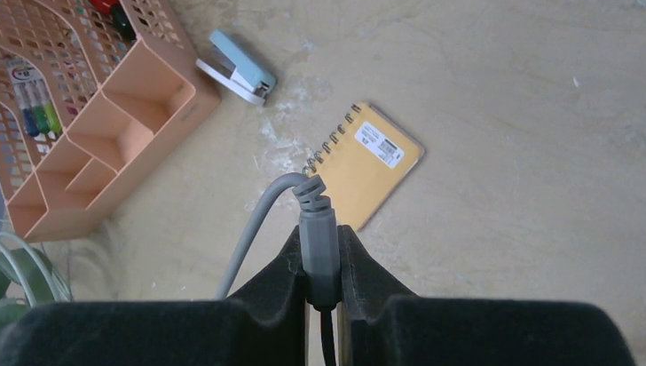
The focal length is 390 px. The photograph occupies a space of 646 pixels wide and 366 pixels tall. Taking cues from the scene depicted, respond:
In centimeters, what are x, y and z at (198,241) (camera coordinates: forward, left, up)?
(48.3, 15.6, -7.3)

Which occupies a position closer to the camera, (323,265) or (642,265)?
(323,265)

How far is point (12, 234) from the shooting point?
50.6 cm

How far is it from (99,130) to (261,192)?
0.771 feet

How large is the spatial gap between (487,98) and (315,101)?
0.172 m

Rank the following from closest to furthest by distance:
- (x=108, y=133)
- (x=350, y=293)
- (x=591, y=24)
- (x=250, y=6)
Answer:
(x=350, y=293)
(x=591, y=24)
(x=250, y=6)
(x=108, y=133)

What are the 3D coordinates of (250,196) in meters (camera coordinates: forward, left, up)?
(0.448, 0.084, -0.016)

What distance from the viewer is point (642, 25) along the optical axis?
0.287 m

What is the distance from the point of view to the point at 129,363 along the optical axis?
31mm

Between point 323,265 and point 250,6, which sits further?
point 250,6

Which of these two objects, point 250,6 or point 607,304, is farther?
point 250,6

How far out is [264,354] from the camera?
4.0cm

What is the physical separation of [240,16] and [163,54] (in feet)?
0.345

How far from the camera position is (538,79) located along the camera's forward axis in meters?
0.318

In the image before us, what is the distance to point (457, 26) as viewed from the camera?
1.151ft

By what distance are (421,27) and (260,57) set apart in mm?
187

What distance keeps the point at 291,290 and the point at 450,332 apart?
55mm

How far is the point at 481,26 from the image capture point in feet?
1.118

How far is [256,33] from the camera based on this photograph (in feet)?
1.499

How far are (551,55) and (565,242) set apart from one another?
0.153 meters

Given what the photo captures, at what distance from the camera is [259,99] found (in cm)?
42.8

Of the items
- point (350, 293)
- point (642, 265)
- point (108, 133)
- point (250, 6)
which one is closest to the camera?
point (350, 293)

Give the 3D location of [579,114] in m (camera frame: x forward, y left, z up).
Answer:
(0.303, -0.205, 0.055)
